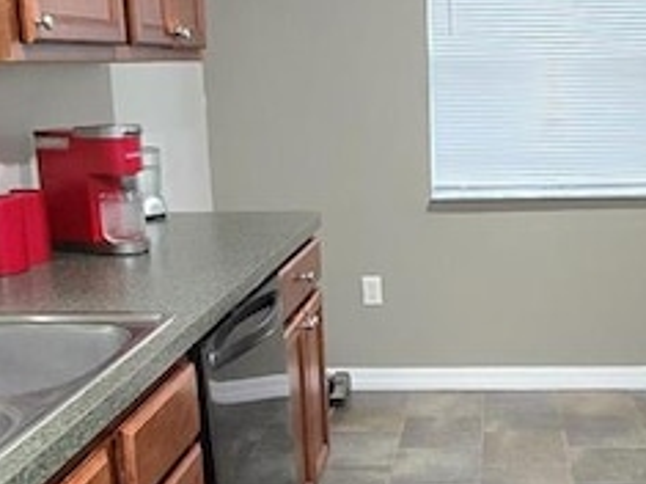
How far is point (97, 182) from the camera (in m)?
2.393
